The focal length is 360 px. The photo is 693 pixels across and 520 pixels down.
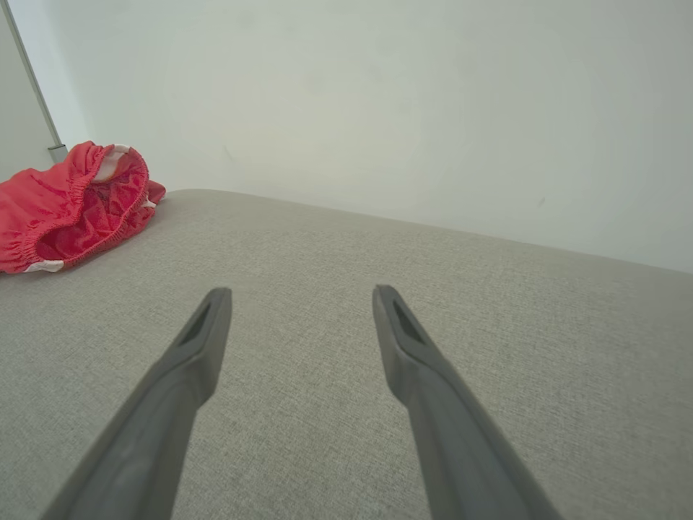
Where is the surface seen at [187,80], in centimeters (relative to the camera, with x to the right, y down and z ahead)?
(-33.2, -37.6, 73.7)

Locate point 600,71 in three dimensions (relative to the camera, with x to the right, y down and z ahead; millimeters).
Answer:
(295, -219, 441)

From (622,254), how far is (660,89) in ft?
0.668

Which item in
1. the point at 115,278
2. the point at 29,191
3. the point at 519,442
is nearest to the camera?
the point at 519,442

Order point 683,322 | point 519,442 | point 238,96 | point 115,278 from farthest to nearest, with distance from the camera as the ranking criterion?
point 238,96 → point 115,278 → point 683,322 → point 519,442

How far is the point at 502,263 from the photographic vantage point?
0.338 m

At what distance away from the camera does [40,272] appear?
1.196 ft

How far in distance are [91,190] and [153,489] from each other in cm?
46.2

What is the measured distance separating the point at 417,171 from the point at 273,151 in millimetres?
293

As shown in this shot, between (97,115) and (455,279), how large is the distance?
3.533 feet

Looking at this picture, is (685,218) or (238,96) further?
(238,96)

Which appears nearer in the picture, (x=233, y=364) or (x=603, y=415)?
(x=603, y=415)

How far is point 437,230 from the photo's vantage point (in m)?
0.414

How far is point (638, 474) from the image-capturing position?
16.5 cm

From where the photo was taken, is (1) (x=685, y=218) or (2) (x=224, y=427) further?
(1) (x=685, y=218)

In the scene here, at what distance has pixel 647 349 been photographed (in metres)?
0.236

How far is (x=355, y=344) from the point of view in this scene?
245 millimetres

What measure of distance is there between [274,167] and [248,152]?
0.226ft

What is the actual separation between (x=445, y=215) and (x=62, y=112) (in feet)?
3.494

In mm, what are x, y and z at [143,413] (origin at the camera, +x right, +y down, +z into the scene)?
(-39, 30, 63)

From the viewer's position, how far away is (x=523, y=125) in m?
0.501

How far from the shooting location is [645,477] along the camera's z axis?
0.164 meters

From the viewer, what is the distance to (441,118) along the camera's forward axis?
545 mm
